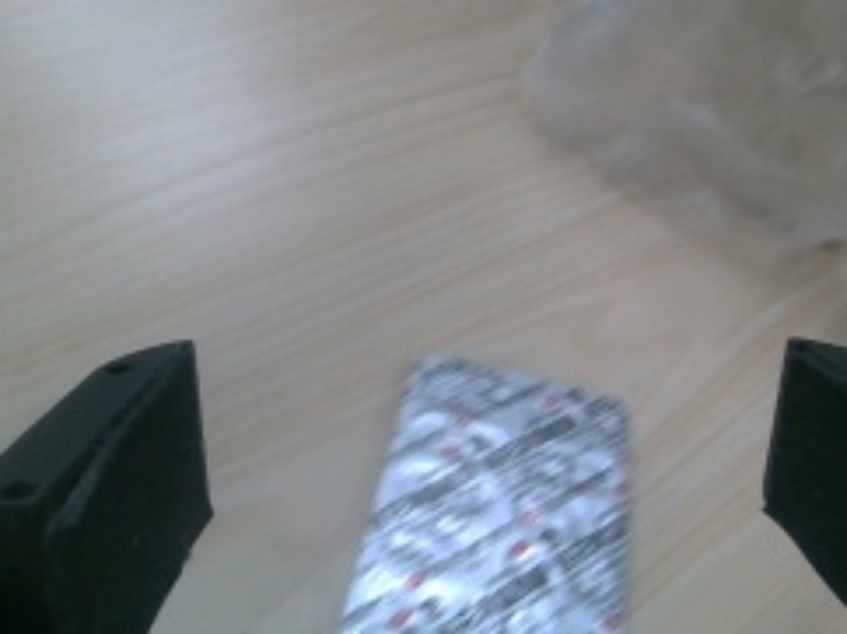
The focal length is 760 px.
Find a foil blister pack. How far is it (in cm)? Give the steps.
Pixel: (481, 625)
Opposite edges: (373, 520), (624, 583)
Span in the image = √((624 - 373)² + (583 - 520)²) = 259 px
Physical span ≈ 5.7 cm
Distance = focal length · physical span / span in the image = 760 · 5.7 / 259 = 16.7 cm
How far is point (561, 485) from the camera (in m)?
0.18
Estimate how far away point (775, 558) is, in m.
0.18
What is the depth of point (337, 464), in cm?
18.5
